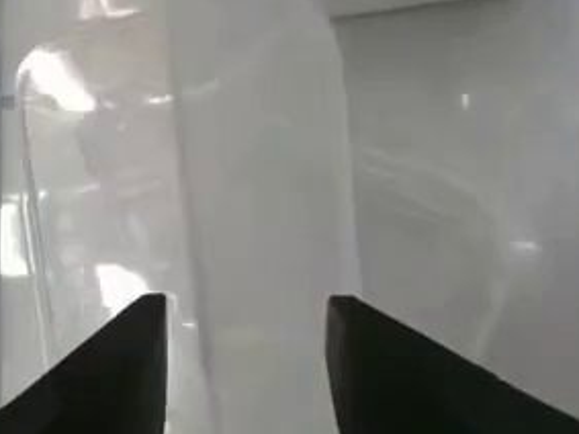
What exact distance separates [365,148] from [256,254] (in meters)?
0.058

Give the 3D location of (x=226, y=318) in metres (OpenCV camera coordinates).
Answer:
(-0.026, 0.040, 0.263)

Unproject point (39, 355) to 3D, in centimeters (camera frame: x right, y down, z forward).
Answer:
(-12.3, 6.8, 31.4)

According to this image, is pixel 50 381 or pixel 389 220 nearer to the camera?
pixel 50 381

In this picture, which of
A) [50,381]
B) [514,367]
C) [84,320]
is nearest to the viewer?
[50,381]

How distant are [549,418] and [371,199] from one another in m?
0.191

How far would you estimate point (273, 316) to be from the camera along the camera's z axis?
0.263 meters

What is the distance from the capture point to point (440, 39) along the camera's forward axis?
0.253m

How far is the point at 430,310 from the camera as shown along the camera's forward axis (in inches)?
9.76

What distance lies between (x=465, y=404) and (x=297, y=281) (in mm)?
192

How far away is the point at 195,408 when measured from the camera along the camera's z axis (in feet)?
0.874

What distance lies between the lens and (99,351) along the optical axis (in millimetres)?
80

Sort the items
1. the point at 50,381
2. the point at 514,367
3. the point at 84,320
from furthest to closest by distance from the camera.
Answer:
the point at 84,320 > the point at 514,367 > the point at 50,381

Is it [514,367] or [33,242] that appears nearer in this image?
[514,367]

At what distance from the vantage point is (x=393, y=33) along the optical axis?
260 millimetres

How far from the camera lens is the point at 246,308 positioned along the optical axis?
0.863ft

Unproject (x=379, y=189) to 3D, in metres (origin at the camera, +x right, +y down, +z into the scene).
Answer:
(0.033, -0.010, 0.258)

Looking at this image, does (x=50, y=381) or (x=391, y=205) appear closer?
(x=50, y=381)

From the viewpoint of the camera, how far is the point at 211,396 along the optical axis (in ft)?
0.868

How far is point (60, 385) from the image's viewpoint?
70 mm

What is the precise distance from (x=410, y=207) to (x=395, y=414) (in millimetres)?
176

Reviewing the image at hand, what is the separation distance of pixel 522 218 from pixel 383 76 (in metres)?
0.072

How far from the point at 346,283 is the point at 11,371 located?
0.180m
